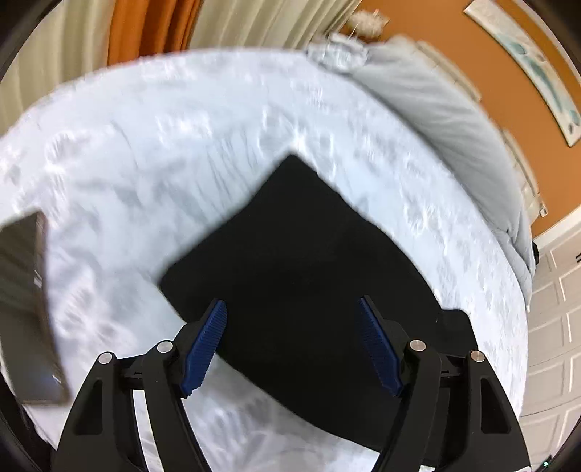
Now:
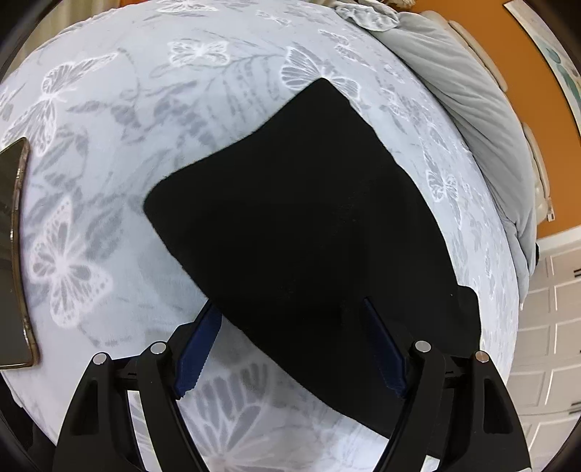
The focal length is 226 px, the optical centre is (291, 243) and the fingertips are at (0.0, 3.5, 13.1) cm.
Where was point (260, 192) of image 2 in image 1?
[248, 262]
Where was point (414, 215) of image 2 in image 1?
[387, 260]
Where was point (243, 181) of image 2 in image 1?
[233, 254]
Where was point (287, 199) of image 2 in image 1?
[271, 266]
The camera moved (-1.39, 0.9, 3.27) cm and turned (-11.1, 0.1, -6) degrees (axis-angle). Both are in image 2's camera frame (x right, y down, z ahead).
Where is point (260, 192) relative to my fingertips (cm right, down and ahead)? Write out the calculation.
Same point in image 1: (248, 262)
Lens distortion: small
Without the rotation = (248, 262) rotated by (11.1, -0.1, 6) degrees = (248, 213)
Disparity in y = 213 - 192 = 21 px
Pixels from centre = 213 - 243 = -30 px
Depth = (focal length * move down - pixels from centre * move ahead) / disparity = (226 * 0.9 - (-30) * 3.27) / 21 = (203.4 - (-98.1)) / 21 = 301.5 / 21 = 14.4 cm
Right of the camera = (x - centre x) * depth / focal length = (260 - 291) * 14.4 / 226 = -2.0 cm
Down from the camera = (y - centre y) * depth / focal length = (192 - 243) * 14.4 / 226 = -3.2 cm
Offset = (right, down, depth) - fingertips = (-2.0, -3.2, 14.4) - (0.0, 3.5, 13.1) = (-2.0, -6.7, 1.3) cm
Between the fingers? no
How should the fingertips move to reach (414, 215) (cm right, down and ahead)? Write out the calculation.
Same point in image 1: (387, 260)
Lens distortion: too large to triangulate
Estimated depth: about 22.0 cm
Right of the camera: about 13.5 cm
Down from the camera: about -3.1 cm
Offset = (right, down, depth) - fingertips = (13.5, -3.1, 22.0) - (0.0, 3.5, 13.1) = (13.5, -6.6, 8.9) cm
Between the fingers? no
